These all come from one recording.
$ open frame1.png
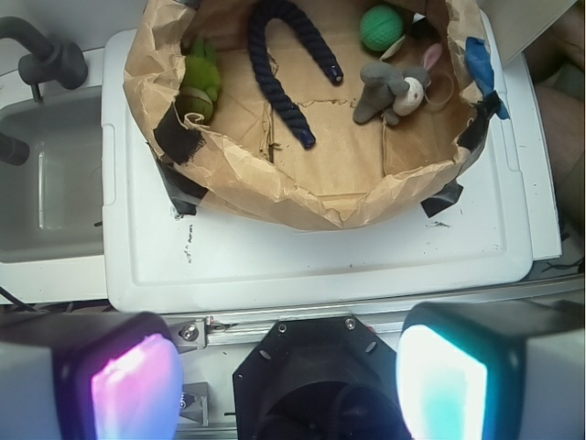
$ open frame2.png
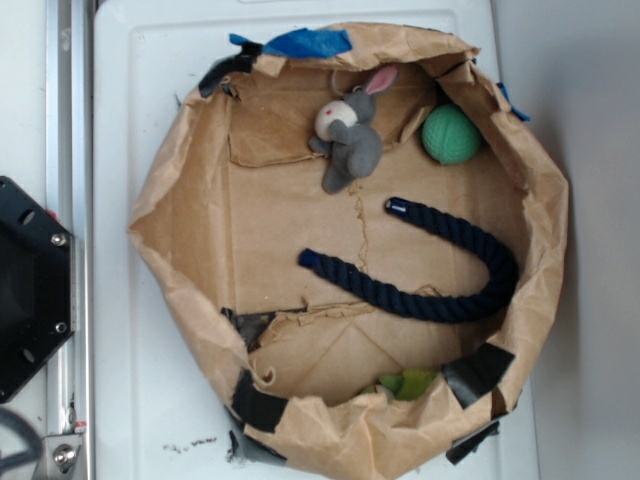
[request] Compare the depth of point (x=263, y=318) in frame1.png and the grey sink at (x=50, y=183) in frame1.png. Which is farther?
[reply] the grey sink at (x=50, y=183) in frame1.png
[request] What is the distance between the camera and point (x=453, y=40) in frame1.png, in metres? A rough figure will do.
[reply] about 0.19m
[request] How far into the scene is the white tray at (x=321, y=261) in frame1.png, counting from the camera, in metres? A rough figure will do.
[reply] about 0.28m
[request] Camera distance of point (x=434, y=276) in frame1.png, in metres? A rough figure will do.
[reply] about 0.28m
